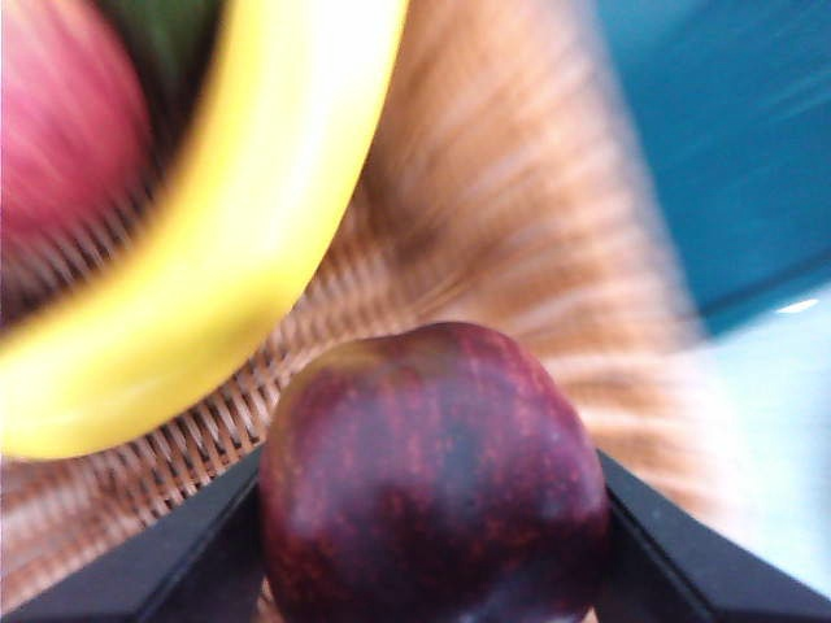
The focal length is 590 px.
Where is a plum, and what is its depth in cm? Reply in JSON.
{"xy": [436, 480], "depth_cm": 8.3}
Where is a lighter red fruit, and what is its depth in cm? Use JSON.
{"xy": [57, 123], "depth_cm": 13.8}
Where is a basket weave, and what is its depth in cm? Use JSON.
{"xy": [520, 232], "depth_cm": 17.4}
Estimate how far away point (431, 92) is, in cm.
18.3
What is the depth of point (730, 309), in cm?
23.0
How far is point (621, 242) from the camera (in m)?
0.164
